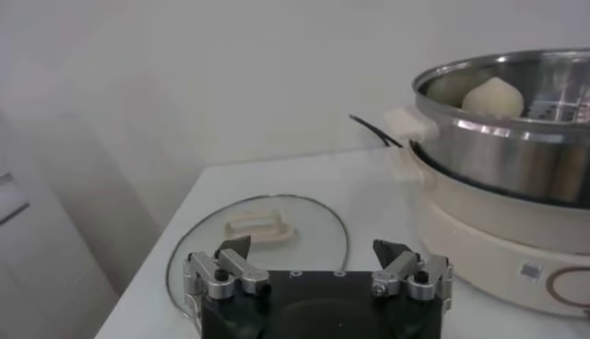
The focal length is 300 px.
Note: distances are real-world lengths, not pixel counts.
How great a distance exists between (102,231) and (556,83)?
3.597 feet

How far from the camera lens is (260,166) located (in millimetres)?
720

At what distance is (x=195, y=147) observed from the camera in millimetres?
740

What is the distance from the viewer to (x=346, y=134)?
0.71 m

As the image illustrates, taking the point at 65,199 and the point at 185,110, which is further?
the point at 65,199

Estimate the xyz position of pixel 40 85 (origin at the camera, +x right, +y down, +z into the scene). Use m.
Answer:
(-0.584, -0.195, 0.682)

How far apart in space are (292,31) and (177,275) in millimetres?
490

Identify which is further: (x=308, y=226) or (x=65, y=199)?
(x=65, y=199)

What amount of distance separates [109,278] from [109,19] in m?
0.80

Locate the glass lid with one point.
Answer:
(304, 214)

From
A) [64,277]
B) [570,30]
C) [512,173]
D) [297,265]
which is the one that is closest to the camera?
[512,173]

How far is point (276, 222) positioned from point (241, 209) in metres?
0.14

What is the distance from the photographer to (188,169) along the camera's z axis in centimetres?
77.2

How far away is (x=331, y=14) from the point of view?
58.4cm

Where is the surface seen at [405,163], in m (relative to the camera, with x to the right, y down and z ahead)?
(0.130, -0.009, 0.364)

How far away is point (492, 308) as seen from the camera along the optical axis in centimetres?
33.1

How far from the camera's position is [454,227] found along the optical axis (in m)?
0.33

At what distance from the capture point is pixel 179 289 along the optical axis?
419 millimetres
